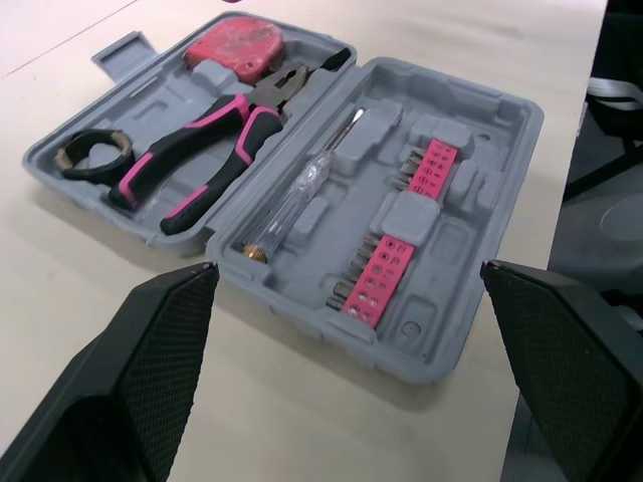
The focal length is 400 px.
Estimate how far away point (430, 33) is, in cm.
33.1
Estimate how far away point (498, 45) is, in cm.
32.3
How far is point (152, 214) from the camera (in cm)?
20.9
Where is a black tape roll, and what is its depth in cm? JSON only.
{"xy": [93, 156], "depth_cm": 22.6}
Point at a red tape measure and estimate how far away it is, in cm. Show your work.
Position in the image: (237, 46)
Edges: (202, 37), (279, 58)
Apparent span = √((279 - 202)² + (58 - 37)²) = 80 px
Physical span ≈ 5.8 cm
Depth = focal length · physical span / apparent span = 400 · 5.8 / 80 = 29.0 cm
